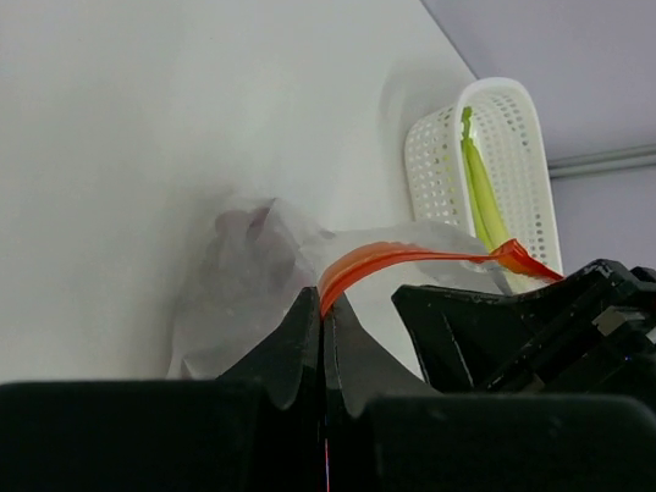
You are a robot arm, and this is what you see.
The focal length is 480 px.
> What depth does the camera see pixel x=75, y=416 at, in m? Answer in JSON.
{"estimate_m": 0.033}
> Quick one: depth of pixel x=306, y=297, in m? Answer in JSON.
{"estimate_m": 0.135}
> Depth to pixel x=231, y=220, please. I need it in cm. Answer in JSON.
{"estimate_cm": 38.3}
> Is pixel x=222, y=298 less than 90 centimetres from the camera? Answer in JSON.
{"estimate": true}
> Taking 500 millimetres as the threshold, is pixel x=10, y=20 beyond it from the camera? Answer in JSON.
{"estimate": false}
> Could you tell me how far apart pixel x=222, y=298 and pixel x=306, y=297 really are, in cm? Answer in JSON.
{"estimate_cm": 25.1}
